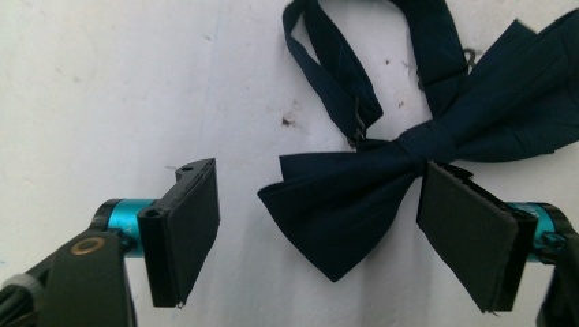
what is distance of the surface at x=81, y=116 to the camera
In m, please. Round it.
Approximately 0.14 meters.
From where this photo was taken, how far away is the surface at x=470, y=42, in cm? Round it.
Approximately 12 centimeters.
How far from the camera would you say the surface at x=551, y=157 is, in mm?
Approximately 115 millimeters.
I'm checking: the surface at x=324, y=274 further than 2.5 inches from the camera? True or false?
True.
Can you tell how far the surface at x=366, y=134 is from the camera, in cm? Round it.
Approximately 12 centimeters.
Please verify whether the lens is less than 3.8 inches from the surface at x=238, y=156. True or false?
False.
